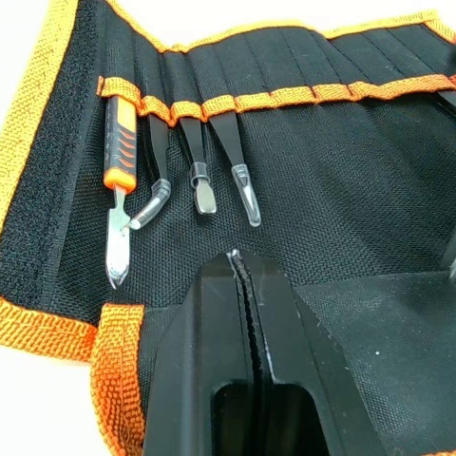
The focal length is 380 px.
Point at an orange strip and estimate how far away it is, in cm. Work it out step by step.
Location: (115, 380)
Opposite edges: (91, 380), (138, 379)
Span in the image = √((138 − 91)² + (380 − 379)²) = 47 px
Physical span ≈ 1.0 cm
Depth = focal length × physical span ÷ span in the image = 380 × 1.0 ÷ 47 = 8.1 cm
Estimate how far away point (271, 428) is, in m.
0.061
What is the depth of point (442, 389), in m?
0.084
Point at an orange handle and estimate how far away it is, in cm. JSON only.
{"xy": [119, 168], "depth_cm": 12.2}
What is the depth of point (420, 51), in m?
0.178
